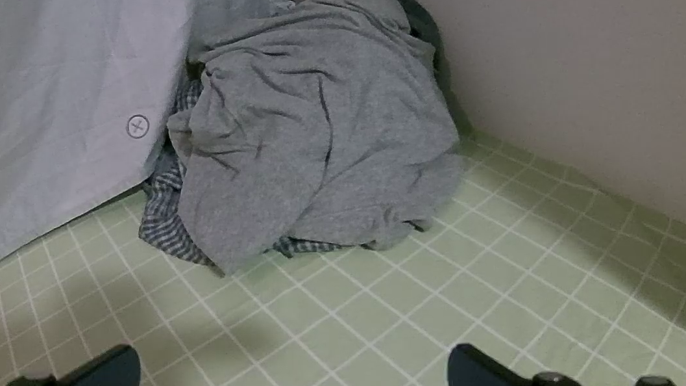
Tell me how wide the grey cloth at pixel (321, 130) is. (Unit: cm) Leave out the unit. 30.7
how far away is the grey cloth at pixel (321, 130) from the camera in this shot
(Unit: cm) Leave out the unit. 44.8
